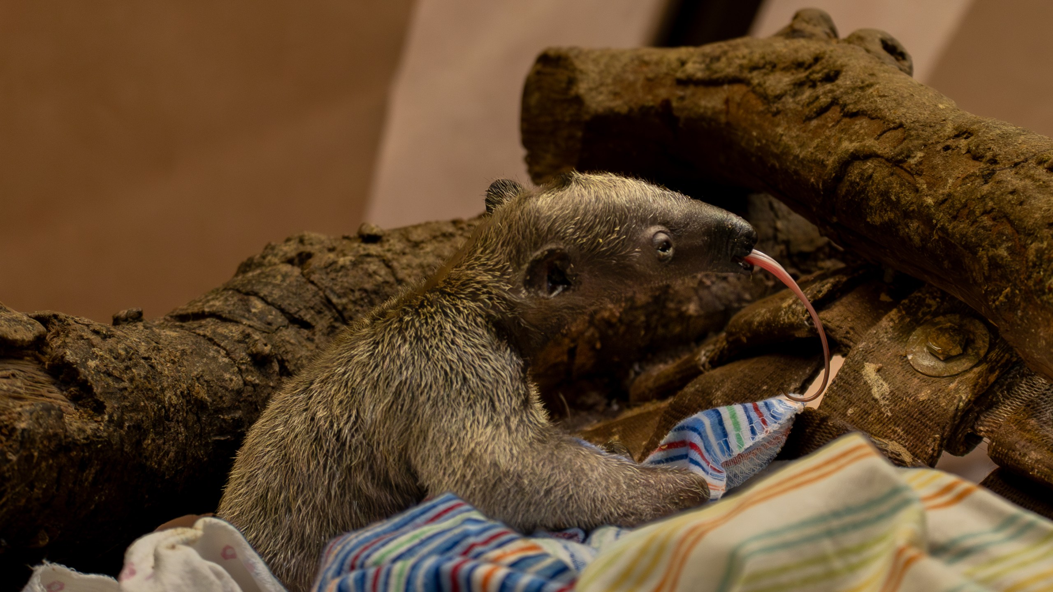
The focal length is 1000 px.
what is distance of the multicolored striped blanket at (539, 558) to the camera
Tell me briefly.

Estimated at 373 mm.

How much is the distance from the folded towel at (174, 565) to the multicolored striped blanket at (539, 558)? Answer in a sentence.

I'd say 153 mm.

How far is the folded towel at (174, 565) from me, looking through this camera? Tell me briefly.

407 mm from the camera.

